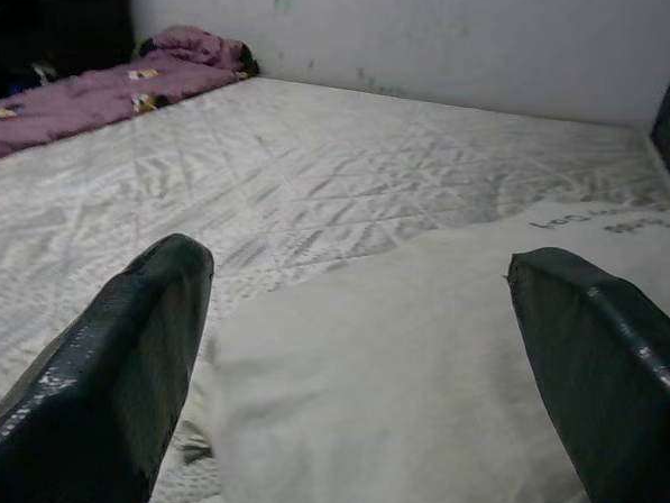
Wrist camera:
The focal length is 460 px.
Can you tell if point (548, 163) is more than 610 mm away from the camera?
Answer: yes
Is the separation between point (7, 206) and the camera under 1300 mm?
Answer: yes
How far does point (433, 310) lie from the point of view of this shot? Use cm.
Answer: Somewhere near 34.3 cm.
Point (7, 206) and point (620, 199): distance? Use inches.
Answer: 45.1 in
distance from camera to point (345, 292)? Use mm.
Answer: 398 mm or so.
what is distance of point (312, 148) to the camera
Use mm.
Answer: The depth is 1061 mm.
